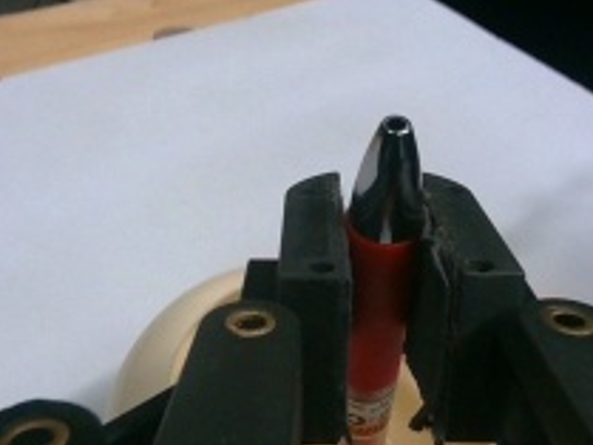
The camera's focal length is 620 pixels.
What's the additional depth of the point at column 554, row 7 compared with the red pen located at column 375, row 333?
about 0.945 m
Okay, the point at column 373, row 418 versus the point at column 24, row 335: which one's closer to the camera?
the point at column 373, row 418
From the camera's point of view, is the point at column 361, row 335 more than 0.05 m away? True or false?
true
Camera distance of the point at column 290, row 1?
about 0.557 m
If I'm looking through this camera, how far away is the point at column 15, row 259?
about 0.276 m
What's the camera depth reading for the point at column 483, row 364?
about 0.078 m
how far between the red pen located at column 375, row 333 and the point at column 483, row 364
about 0.022 m
